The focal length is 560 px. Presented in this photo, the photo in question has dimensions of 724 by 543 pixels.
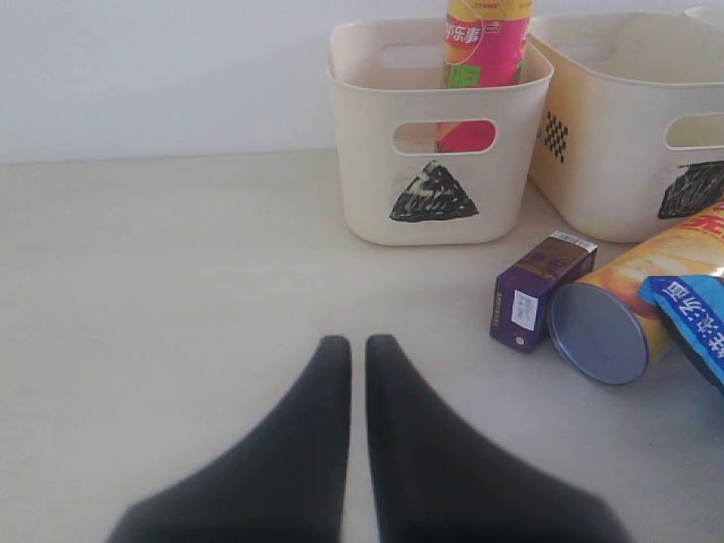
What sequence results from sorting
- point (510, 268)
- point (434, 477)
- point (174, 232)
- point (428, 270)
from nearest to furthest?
point (434, 477) < point (510, 268) < point (428, 270) < point (174, 232)

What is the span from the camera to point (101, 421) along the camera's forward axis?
13.51 inches

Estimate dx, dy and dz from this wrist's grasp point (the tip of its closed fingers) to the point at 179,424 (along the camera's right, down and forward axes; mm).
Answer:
(-111, 76, 220)

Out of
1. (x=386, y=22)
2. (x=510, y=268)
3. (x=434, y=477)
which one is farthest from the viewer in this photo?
(x=386, y=22)

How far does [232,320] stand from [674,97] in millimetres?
361

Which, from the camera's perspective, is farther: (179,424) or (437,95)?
(437,95)

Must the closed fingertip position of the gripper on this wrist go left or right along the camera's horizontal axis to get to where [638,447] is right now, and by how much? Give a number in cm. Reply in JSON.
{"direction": "right", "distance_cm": 15.6}

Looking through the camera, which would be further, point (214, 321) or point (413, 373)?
point (214, 321)

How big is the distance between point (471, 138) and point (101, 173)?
423mm

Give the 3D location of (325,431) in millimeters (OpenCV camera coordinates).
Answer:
(-5, 25, 76)

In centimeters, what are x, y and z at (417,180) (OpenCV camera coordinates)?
(4.7, -5.3, 44.6)

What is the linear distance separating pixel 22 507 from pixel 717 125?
592 millimetres

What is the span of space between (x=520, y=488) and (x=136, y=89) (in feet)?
2.16

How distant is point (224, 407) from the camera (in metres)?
0.35

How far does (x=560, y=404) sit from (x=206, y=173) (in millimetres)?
452

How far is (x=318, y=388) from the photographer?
89mm

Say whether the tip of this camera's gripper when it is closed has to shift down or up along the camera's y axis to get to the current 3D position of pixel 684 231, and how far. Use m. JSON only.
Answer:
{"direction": "up", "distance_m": 0.042}

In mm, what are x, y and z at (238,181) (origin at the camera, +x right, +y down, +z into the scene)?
(-134, -72, 614)

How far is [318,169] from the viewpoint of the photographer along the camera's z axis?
2.090ft

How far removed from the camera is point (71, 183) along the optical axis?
2.032 ft

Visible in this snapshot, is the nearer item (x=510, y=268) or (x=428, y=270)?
(x=510, y=268)

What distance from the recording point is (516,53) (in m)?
0.46

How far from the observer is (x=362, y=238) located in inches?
19.59

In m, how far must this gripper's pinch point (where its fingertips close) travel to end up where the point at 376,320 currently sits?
0.30

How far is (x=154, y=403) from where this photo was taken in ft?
1.16

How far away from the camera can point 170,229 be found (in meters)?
0.53

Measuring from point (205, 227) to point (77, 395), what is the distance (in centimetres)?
20.8
